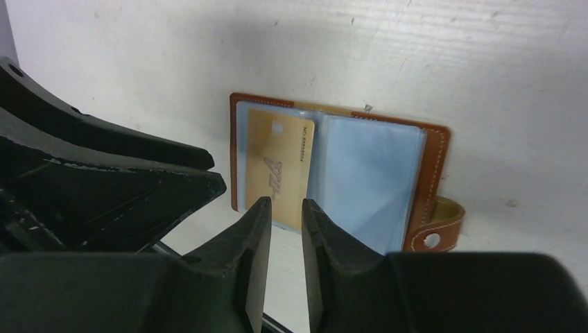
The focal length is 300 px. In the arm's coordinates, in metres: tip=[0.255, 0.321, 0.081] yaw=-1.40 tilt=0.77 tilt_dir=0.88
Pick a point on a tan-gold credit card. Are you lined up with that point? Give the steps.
Tan-gold credit card: pixel (277, 163)
Spot straight below the gripper: (338, 167)
Gap right in the picture ≈ -0.049 m
Gap up in the picture ≈ -0.005 m
Picture right, in the arm's axes = (cos(yaw), sin(yaw)) = (cos(-1.40), sin(-1.40)) = (0.170, -0.985)
Picture up, in the arm's axes = (-sin(yaw), cos(yaw)) = (0.985, 0.170)
Move = gap right × picture right + gap up × picture up = -0.049 × (0.170, -0.985) + (-0.005) × (0.985, 0.170) = (-0.013, 0.047) m
Goal = tip + move = (0.255, 0.321) + (-0.013, 0.047) = (0.242, 0.368) m
Length of the move = √((-0.013)² + 0.047²) = 0.049 m
Lined up (within 0.02 m)? 0.049 ≥ 0.02, so no
